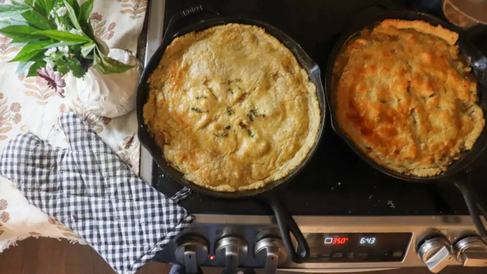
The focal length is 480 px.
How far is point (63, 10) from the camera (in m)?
0.683
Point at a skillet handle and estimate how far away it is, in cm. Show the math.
Location: (288, 229)
Edge pixels: (272, 195), (303, 261)
Span in the image = sqrt((303 - 272)^2 + (261 - 195)^2) = 73 px
Actual span: about 10.8 cm
Distance from the camera = focal length * actual span / span in the image = 480 * 10.8 / 73 = 71.0 cm
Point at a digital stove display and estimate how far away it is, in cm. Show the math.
Location: (357, 247)
Edge pixels: (309, 247), (407, 246)
Span in the image = sqrt((407 - 309)^2 + (247 - 246)^2) = 98 px
Actual span: about 15.8 cm
Distance from the camera = focal length * actual span / span in the image = 480 * 15.8 / 98 = 77.4 cm
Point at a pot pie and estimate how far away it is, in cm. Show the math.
Location: (232, 109)
Edge pixels: (156, 69), (309, 148)
Span in the image = sqrt((309 - 156)^2 + (148 - 69)^2) = 172 px
Actual span: about 28.2 cm
Distance from the camera = focal length * actual span / span in the image = 480 * 28.2 / 172 = 78.7 cm
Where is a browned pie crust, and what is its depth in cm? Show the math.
Location: (408, 97)
Edge pixels: (364, 30), (449, 164)
Span in the image = sqrt((449 - 364)^2 + (164 - 30)^2) = 159 px
Actual span: about 26.8 cm
Distance from the camera = focal length * actual span / span in the image = 480 * 26.8 / 159 = 80.9 cm
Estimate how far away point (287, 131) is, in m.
0.789
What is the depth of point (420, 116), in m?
0.808
